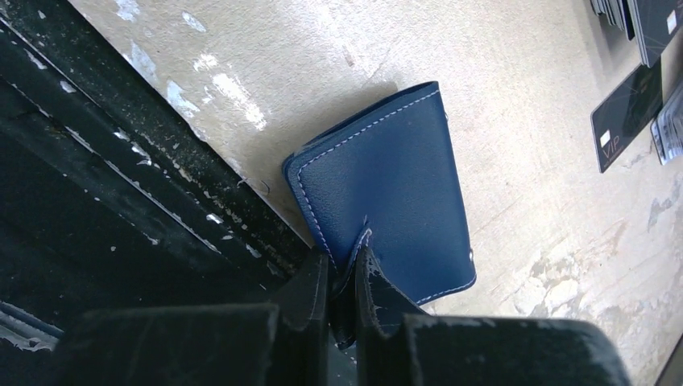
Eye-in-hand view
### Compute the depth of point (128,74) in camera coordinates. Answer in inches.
4.3 in.

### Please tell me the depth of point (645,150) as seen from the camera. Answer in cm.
28.1 cm.

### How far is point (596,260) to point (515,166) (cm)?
15.4 cm.

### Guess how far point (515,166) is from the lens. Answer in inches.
8.2 in.

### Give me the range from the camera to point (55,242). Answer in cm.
10.6 cm.

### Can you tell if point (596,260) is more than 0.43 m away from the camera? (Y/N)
N.

